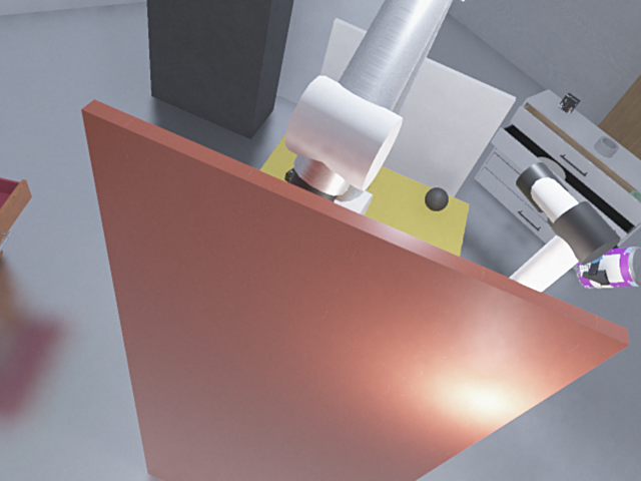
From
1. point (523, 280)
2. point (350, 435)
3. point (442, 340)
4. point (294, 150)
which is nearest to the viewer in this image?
point (442, 340)

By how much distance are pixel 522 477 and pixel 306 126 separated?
182.9 cm

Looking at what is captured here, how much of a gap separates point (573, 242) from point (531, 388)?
0.654 ft

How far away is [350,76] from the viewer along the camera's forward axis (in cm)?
61.8

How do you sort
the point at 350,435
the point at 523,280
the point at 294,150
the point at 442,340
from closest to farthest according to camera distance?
the point at 442,340, the point at 294,150, the point at 523,280, the point at 350,435

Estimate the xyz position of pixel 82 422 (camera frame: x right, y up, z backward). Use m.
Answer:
(-0.777, -0.596, -1.646)

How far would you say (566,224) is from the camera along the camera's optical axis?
61.6 centimetres

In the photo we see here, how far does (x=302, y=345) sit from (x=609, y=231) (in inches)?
17.11

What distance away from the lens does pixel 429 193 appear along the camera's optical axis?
4.227 ft

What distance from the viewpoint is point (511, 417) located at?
631 mm

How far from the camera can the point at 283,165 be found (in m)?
1.30

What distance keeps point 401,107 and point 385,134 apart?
0.31 m

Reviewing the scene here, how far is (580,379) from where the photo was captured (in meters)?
2.18

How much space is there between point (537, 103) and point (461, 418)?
7.373ft

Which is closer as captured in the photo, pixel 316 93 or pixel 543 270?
pixel 316 93

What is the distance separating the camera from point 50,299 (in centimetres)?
188.0

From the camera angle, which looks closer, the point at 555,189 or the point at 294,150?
the point at 294,150

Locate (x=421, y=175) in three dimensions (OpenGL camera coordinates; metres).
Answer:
(0.363, 0.234, -1.712)

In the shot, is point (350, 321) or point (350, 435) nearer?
point (350, 321)

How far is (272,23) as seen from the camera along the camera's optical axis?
220.7 centimetres

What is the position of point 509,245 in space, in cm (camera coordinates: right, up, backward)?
(106.2, -2.5, -263.1)

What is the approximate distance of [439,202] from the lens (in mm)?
1275

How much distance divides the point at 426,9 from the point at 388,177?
736 mm
